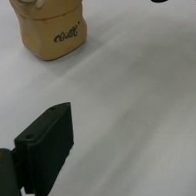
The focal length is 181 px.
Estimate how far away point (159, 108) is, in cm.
21.1
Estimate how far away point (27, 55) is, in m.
0.240
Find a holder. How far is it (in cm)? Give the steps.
Pixel: (50, 27)
Edges: (20, 30), (86, 30)
Span in the image = 86 - 20 = 66 px
True span ≈ 7.9 cm
Depth = focal length * true span / span in the image = 181 * 7.9 / 66 = 21.7 cm
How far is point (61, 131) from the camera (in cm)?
8.4
